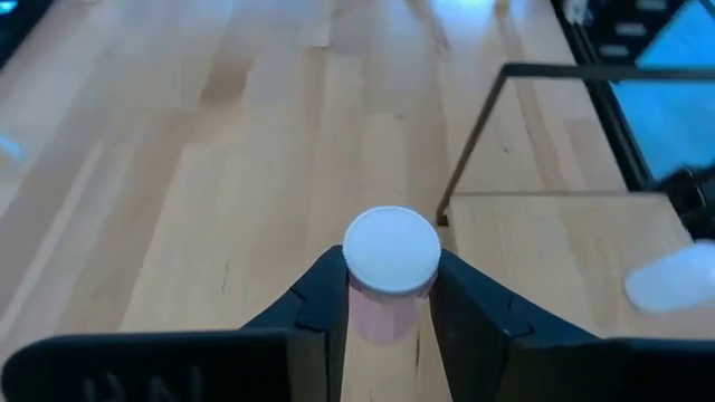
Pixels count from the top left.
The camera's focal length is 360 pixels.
the white cap @ (390, 248) observed depth - 9.9 cm.
the white cap @ (390, 248) distance from the pink medicine bottle @ (389, 293) - 1.3 cm.
spatial distance the surface at (315, 116) to the surface at (142, 166) - 18.7 cm.
